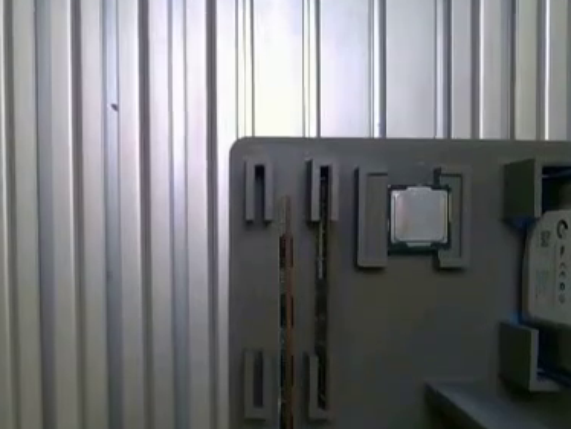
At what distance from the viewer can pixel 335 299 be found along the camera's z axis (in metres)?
0.347

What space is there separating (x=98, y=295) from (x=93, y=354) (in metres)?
0.035

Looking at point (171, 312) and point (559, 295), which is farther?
point (171, 312)

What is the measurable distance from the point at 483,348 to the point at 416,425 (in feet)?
0.194

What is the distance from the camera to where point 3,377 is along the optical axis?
13.26 inches

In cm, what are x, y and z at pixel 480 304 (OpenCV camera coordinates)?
(11.3, 5.3, 35.5)

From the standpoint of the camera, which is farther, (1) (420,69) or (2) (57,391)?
(1) (420,69)

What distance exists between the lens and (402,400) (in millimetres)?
348

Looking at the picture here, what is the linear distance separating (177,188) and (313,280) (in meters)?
0.095

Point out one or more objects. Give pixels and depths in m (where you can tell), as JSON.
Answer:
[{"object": "grey holder tray", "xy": [411, 348], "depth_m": 0.350}, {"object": "ram", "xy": [283, 335]}]

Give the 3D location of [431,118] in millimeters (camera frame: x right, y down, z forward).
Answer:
(85, -56, 366)

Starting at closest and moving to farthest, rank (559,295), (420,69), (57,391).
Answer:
1. (559,295)
2. (57,391)
3. (420,69)

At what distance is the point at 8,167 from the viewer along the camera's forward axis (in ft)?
1.127

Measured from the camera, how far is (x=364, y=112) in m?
0.362

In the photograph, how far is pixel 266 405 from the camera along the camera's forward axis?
323 mm

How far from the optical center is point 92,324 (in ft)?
1.126

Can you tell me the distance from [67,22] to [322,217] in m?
0.186

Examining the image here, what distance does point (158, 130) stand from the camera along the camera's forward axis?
35.2cm
